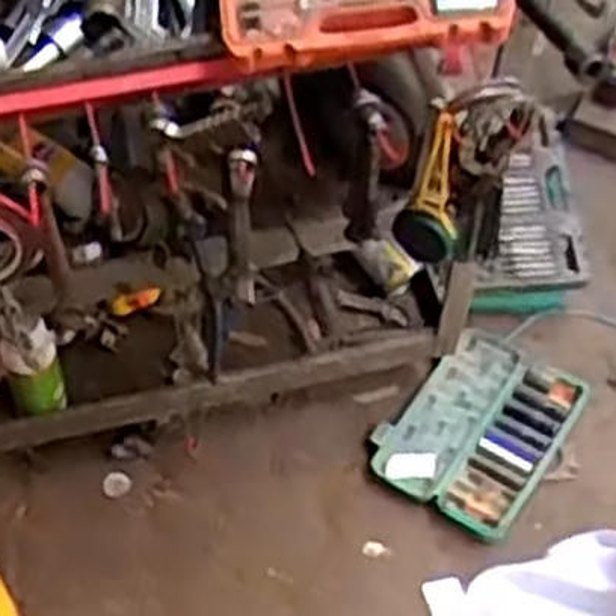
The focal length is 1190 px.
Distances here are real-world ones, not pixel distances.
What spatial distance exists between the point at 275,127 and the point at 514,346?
0.591 meters

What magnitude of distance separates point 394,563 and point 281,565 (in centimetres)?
14.7

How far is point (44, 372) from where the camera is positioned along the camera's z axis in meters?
1.504

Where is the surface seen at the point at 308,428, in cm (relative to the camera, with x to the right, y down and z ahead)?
(0.1, 16.3, 161.4)

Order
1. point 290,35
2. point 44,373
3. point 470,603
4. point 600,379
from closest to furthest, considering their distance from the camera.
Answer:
point 470,603 < point 290,35 < point 44,373 < point 600,379

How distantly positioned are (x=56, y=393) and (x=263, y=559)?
34.8 centimetres

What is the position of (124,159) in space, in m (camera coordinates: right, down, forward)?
(-0.188, -0.152, 1.214)

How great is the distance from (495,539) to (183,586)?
416 mm

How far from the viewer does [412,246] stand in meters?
1.230

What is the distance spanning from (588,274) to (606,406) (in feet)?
0.633

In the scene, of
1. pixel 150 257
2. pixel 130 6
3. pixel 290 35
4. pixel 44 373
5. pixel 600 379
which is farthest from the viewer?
pixel 600 379

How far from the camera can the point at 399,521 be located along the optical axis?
1.570 meters

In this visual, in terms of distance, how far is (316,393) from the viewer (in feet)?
5.229

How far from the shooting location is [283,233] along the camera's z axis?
1.275m

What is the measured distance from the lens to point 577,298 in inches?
68.49

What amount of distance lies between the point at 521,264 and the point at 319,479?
1.387 feet

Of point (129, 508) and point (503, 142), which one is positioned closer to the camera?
point (503, 142)

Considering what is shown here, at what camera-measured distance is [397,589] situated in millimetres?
1534

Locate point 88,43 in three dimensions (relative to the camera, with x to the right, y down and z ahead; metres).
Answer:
(-0.196, -0.236, 1.062)

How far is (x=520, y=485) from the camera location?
5.297 feet

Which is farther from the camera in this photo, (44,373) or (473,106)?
(44,373)

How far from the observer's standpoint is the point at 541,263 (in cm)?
171.7

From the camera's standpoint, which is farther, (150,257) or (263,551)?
(263,551)
